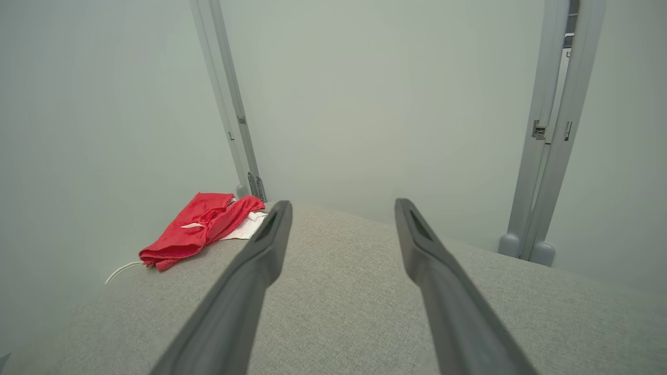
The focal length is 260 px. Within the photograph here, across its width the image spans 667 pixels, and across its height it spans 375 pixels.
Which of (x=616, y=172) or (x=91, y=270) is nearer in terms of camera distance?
(x=616, y=172)

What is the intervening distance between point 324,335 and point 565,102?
0.56 m

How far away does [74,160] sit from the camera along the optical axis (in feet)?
2.14

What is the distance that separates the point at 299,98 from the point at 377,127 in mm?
293

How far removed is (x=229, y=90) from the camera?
969 millimetres

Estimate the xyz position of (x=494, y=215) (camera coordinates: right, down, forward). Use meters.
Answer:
(0.381, 0.068, 0.603)

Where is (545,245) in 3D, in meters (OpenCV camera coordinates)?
(0.467, 0.128, 0.554)

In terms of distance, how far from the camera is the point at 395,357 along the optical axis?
0.23 m

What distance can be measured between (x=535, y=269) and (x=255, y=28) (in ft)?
3.19

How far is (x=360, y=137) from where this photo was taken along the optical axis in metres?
0.76

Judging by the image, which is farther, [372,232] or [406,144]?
[406,144]

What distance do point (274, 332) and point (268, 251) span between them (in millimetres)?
237

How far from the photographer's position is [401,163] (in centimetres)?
70.4

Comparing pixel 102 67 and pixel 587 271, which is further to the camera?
pixel 102 67

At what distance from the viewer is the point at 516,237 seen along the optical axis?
58.9cm

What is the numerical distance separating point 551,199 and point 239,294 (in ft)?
2.15

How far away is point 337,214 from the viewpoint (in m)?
0.52

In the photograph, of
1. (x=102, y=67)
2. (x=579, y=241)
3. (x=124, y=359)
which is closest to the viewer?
(x=124, y=359)

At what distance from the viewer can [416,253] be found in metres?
0.08

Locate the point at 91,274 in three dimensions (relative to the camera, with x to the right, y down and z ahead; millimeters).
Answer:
(-703, 255, 717)

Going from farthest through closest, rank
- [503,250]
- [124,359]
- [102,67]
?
[102,67]
[503,250]
[124,359]

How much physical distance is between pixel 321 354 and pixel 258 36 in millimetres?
929

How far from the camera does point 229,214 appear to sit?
480mm
